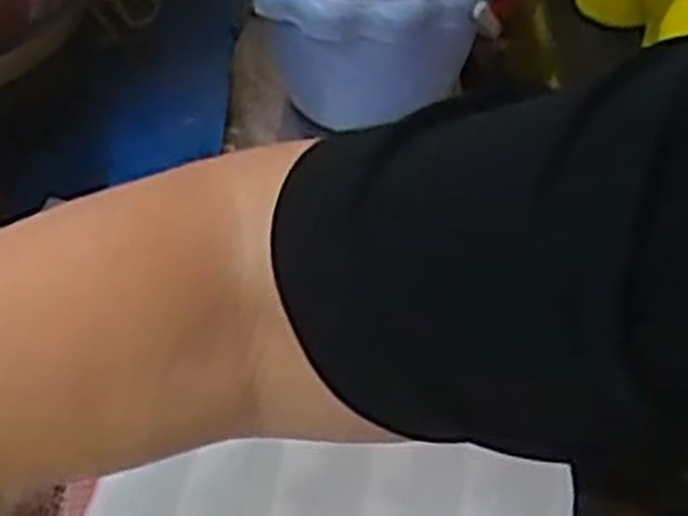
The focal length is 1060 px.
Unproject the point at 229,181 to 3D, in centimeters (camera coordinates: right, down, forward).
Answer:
(-3.5, -2.3, 31.9)

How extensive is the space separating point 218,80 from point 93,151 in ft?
0.359

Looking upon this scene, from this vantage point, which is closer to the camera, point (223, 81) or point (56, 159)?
point (56, 159)

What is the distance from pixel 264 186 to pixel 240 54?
0.444 metres

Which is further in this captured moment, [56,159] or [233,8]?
[233,8]

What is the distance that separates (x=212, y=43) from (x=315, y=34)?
0.597 ft

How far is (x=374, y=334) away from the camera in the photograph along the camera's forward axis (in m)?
0.298

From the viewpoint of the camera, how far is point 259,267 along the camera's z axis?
1.008 feet

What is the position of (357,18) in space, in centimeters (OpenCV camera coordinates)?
(0.6, -12.8, 58.1)

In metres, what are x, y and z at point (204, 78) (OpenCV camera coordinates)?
(-0.096, -0.122, 0.725)

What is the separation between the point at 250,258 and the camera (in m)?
0.308

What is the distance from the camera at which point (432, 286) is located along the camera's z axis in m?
0.292

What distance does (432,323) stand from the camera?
29.5cm

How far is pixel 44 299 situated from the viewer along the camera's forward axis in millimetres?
292

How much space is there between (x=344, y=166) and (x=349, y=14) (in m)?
0.300

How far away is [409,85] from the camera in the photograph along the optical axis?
658mm

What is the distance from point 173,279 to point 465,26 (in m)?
0.359

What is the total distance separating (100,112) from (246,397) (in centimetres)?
41.3

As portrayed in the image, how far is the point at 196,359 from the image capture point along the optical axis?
0.305 m

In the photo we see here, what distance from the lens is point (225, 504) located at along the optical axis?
0.484m
